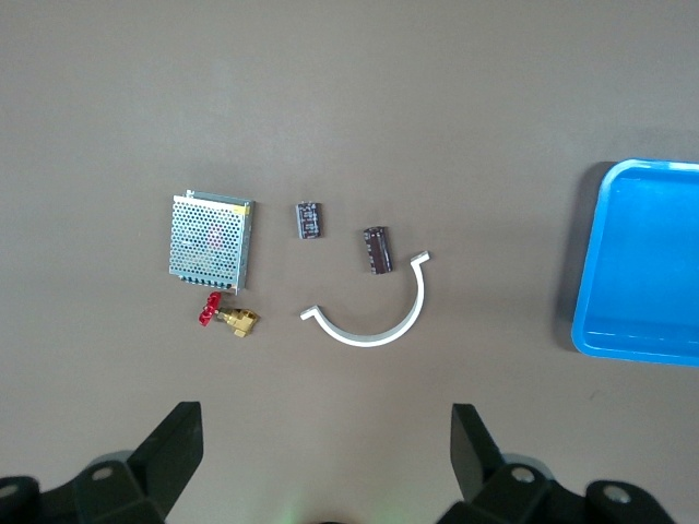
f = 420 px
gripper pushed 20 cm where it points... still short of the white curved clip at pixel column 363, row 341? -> Yes
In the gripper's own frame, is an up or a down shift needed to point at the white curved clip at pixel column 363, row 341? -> Down
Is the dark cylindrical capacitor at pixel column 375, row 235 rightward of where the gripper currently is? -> Yes
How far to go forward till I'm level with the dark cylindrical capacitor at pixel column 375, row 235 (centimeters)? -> 41.3 cm
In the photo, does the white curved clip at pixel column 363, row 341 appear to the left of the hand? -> No
